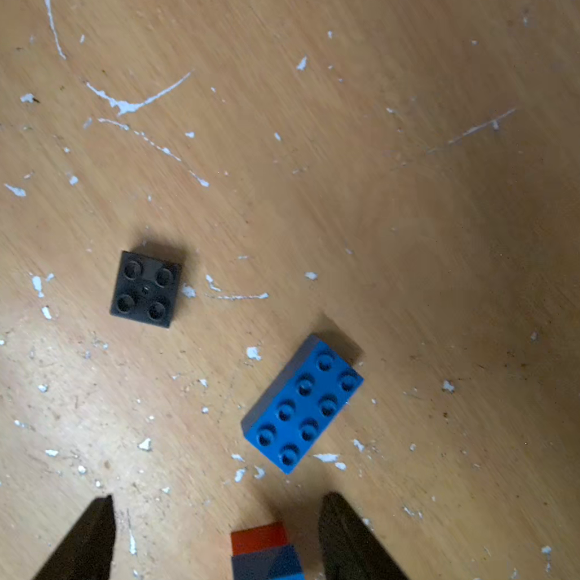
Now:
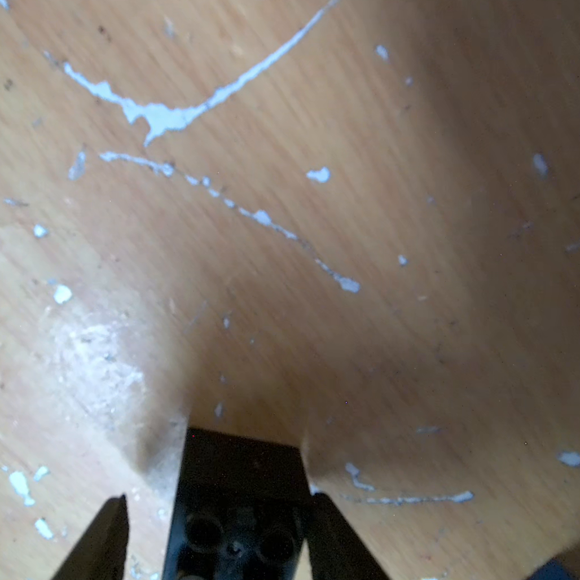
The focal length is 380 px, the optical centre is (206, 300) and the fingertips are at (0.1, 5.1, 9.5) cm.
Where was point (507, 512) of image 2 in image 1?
[285, 305]
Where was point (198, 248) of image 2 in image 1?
[138, 162]
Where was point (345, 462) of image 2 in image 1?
[205, 274]
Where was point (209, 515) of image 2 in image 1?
[133, 263]
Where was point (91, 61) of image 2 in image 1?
[98, 82]
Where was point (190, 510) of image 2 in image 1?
[125, 264]
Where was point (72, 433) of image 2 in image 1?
[70, 254]
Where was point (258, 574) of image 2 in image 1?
[155, 300]
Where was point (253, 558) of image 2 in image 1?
[154, 293]
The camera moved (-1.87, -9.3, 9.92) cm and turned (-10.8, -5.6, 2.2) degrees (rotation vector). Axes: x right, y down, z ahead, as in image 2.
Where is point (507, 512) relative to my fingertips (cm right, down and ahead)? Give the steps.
Same point in image 1: (285, 305)
Lens distortion: small
With the camera's turn undone = (285, 305) rotated by (10.8, 5.6, -2.2) degrees = (325, 228)
Parallax in y = 228 − 512 = -284 px
Pixels from centre = 228 − 300 = -72 px
Depth = (focal length × move down − pixels from centre × move ahead) / parallax = (380 × (-9.3) − (-72) × 9.92) / (-284) = (-3534 − (-714.24)) / (-284) = -2819.76 / (-284) = 9.9 cm
Right of the camera ≈ 7.9 cm
Down from the camera ≈ 5.2 cm
From the fingertips = (right, down, depth) − fingertips = (7.9, 5.2, 9.9) − (0.1, 5.1, 9.5) = (7.8, 0.1, 0.4) cm
Between the fingers? no
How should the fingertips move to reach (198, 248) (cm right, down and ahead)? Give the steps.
Same point in image 1: (138, 162)
Lens distortion: small, but non-square pixels can throw off triangulation
Depth ≈ 8.8 cm
Right of the camera = (x − centre x) × depth / focal length = (198 − 206) × 8.8 / 380 = -0.2 cm
Down from the camera = (y − centre y) × depth / focal length = (248 − 300) × 8.8 / 380 = -1.2 cm
From the fingertips = (right, down, depth) − fingertips = (-0.2, -1.2, 8.8) − (0.1, 5.1, 9.5) = (-0.3, -6.3, -0.7) cm
Between the fingers? no
